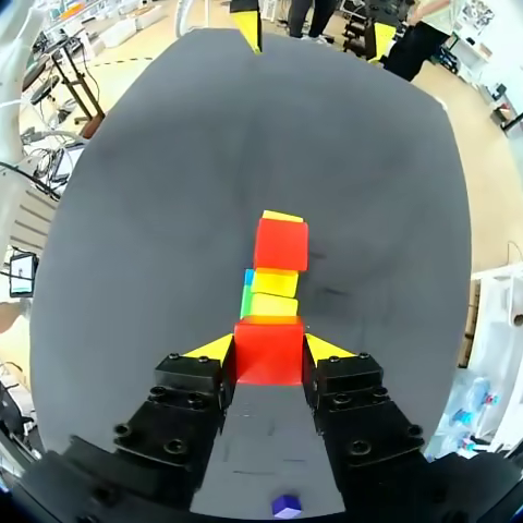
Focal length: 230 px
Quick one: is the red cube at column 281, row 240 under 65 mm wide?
yes

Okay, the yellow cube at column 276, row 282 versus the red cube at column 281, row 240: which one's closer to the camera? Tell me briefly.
It looks like the red cube is nearer.

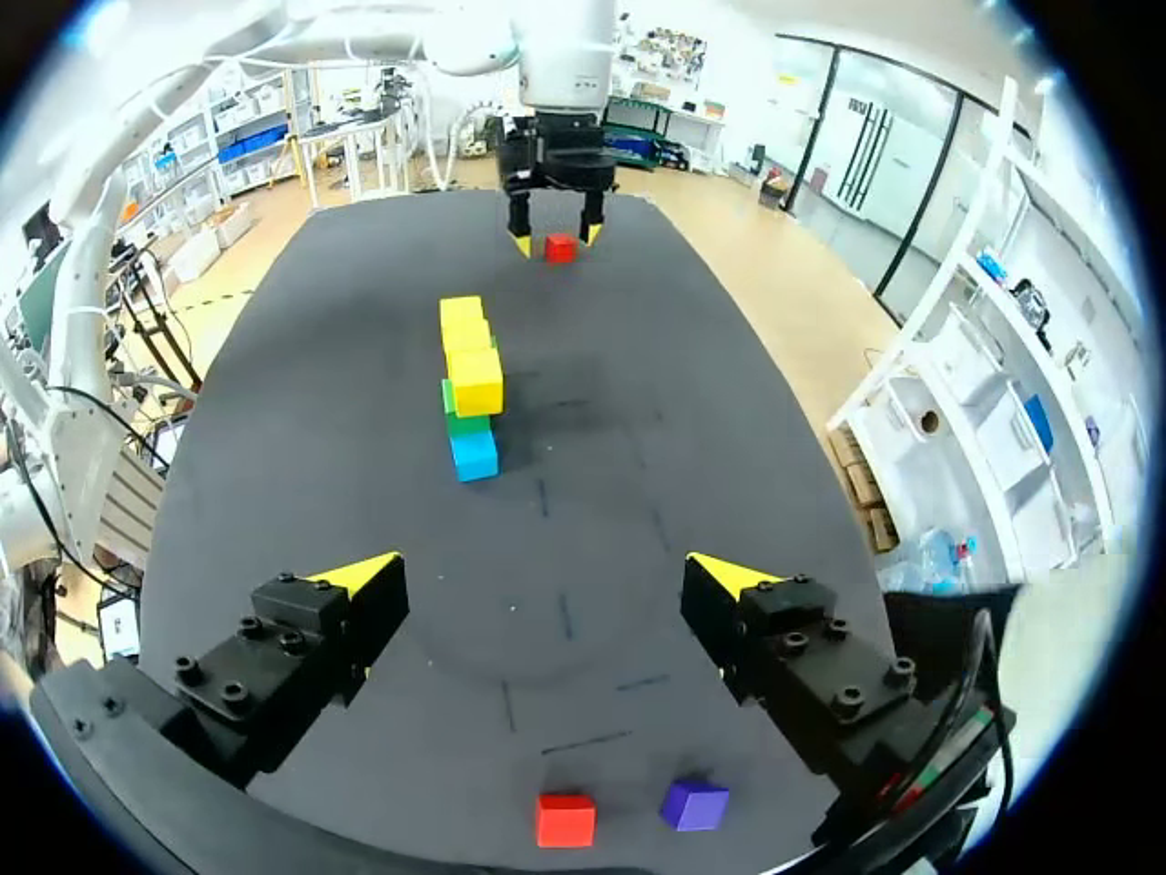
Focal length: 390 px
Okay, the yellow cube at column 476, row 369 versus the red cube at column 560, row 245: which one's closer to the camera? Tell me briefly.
It looks like the yellow cube is nearer.

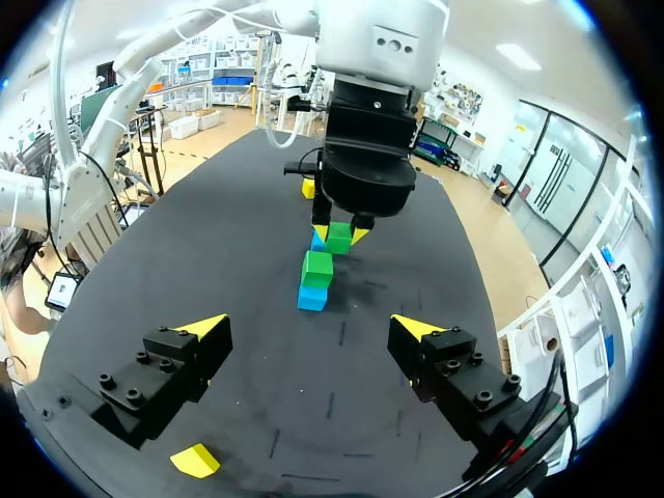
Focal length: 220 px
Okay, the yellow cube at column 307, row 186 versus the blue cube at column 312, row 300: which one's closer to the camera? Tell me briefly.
It looks like the blue cube is nearer.

